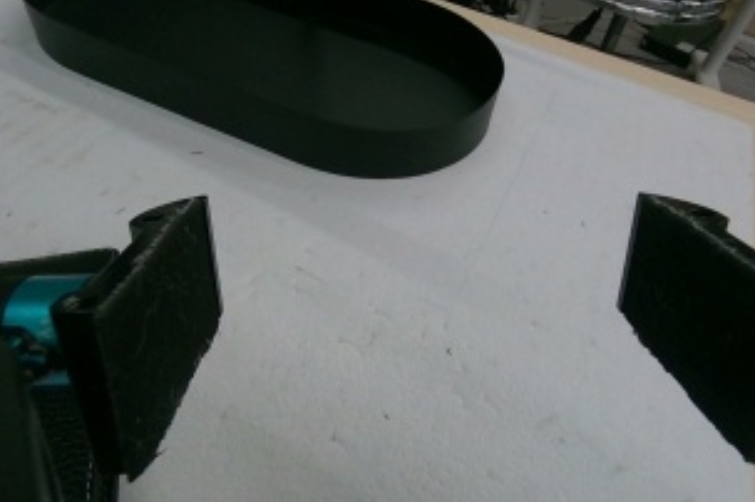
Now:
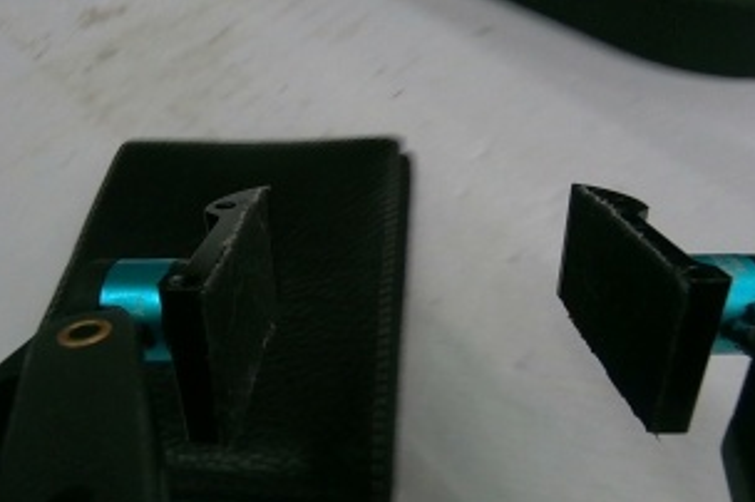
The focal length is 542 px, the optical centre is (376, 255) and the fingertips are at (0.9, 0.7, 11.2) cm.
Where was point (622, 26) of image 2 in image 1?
[299, 146]
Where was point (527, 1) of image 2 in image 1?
[230, 129]
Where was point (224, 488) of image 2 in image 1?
out of view
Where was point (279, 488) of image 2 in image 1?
out of view
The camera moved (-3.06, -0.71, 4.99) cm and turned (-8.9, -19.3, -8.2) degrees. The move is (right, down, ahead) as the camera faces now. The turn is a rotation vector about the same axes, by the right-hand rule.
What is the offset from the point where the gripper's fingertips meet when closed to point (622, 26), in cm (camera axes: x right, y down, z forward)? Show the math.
In image 1: (299, 146)
Lens distortion: small
Corrected for the turn = (299, 146) rotated by (8.9, 19.3, 8.2) degrees = (508, 55)
Disparity in x = 508 - 622 = -114 px
Pixels from centre = 508 - 376 = 132 px
Depth = (focal length * move right - pixels from centre * move ahead) / disparity = (542 * (-3.06) - 132 * 4.99) / (-114) = (-1658.52 - 658.68) / (-114) = -2317.2 / (-114) = 20.3 cm
Right of the camera = (x - centre x) * depth / focal length = (622 - 376) * 20.3 / 542 = 9.2 cm
Down from the camera = (y - centre y) * depth / focal length = (26 - 255) * 20.3 / 542 = -8.6 cm
Offset = (right, down, depth) - fingertips = (9.2, -8.6, 20.3) - (0.9, 0.7, 11.2) = (8.3, -9.3, 9.1) cm
Between the fingers? no
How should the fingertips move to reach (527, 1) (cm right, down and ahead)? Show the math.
In image 1: (230, 129)
Lens distortion: small
Corrected for the turn = (230, 129) rotated by (8.9, 19.3, 8.2) degrees = (439, 33)
Disparity in x = 439 - 527 = -88 px
Pixels from centre = 439 - 376 = 63 px
Depth = (focal length * move right - pixels from centre * move ahead) / disparity = (542 * (-3.06) - 63 * 4.99) / (-88) = (-1658.52 - 314.37) / (-88) = -1972.89 / (-88) = 22.4 cm
Right of the camera = (x - centre x) * depth / focal length = (527 - 376) * 22.4 / 542 = 6.2 cm
Down from the camera = (y - centre y) * depth / focal length = (1 - 255) * 22.4 / 542 = -10.5 cm
Offset = (right, down, depth) - fingertips = (6.2, -10.5, 22.4) - (0.9, 0.7, 11.2) = (5.3, -11.2, 11.2) cm
Between the fingers? no
